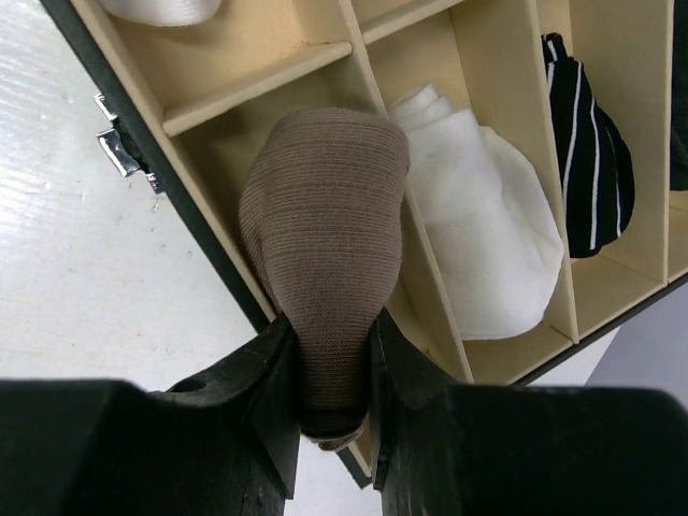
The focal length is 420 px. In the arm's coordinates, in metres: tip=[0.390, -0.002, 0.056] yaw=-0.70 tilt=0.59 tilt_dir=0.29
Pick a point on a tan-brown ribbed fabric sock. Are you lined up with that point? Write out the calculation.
Tan-brown ribbed fabric sock: at (324, 194)
Where the gripper would land: (337, 308)
Error right in the picture ≈ -0.008 m
Error up in the picture ≈ 0.045 m
Picture right, in the arm's axes = (cos(yaw), sin(yaw)) = (cos(-0.70), sin(-0.70)) = (0.765, -0.644)
Picture up, in the arm's axes = (-sin(yaw), cos(yaw)) = (0.644, 0.765)
Move = error right · picture right + error up · picture up = -0.008 · (0.765, -0.644) + 0.045 · (0.644, 0.765) = (0.023, 0.040) m
New position = tip + move = (0.390, -0.002) + (0.023, 0.040) = (0.413, 0.038) m
Distance to move = √(0.023² + 0.040²) = 0.046 m
Lined up (within 0.02 m)? 0.046 ≥ 0.02, so no
